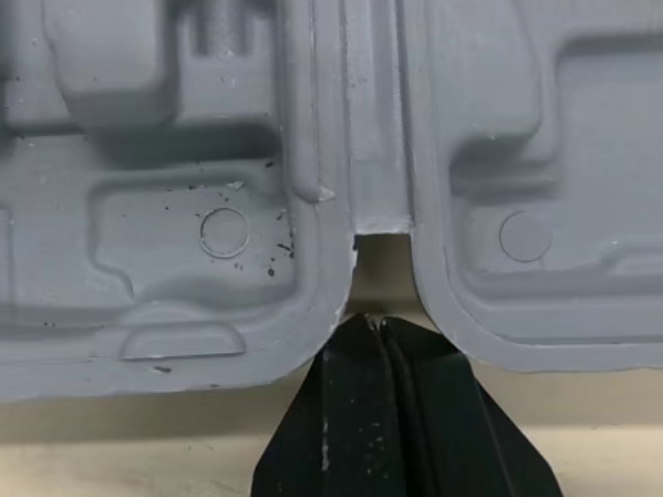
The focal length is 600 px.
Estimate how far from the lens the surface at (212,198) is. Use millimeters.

96 millimeters

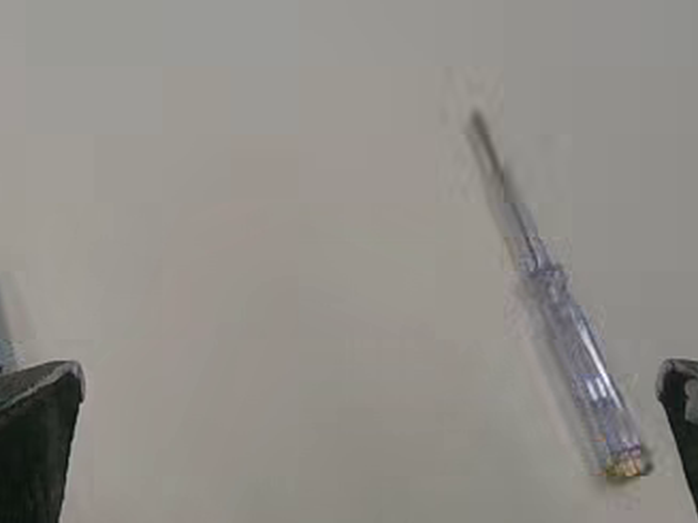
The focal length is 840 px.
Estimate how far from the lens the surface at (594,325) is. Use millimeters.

272 millimeters

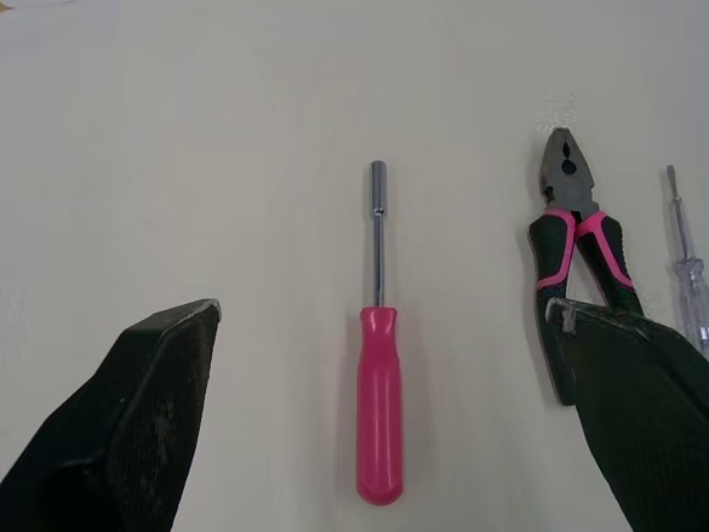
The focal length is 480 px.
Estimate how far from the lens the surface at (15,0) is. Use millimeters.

328 millimeters

